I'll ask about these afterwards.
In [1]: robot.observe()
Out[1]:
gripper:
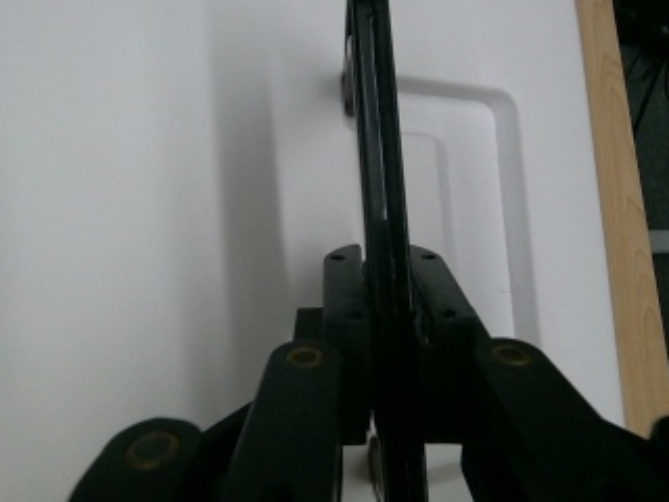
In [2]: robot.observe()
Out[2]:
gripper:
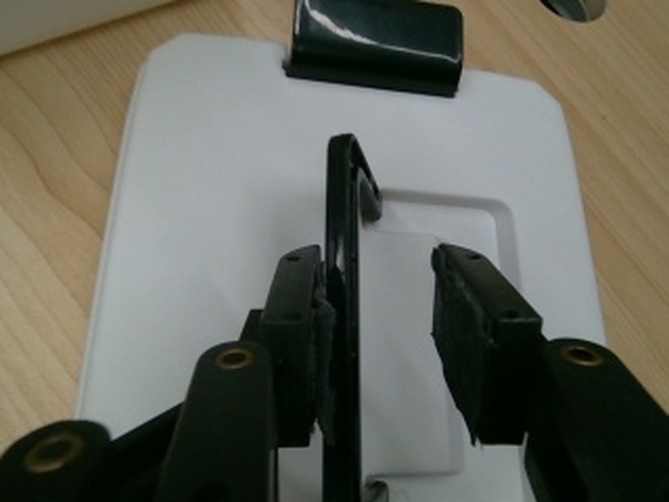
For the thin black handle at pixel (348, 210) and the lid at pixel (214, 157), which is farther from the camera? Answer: The lid
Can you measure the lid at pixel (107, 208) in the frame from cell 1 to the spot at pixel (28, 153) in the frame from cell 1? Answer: 0.043 m
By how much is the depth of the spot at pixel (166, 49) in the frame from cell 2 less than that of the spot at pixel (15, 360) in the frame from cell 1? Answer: 0.041 m
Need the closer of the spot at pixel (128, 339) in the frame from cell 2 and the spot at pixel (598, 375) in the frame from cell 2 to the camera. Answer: The spot at pixel (598, 375) in the frame from cell 2
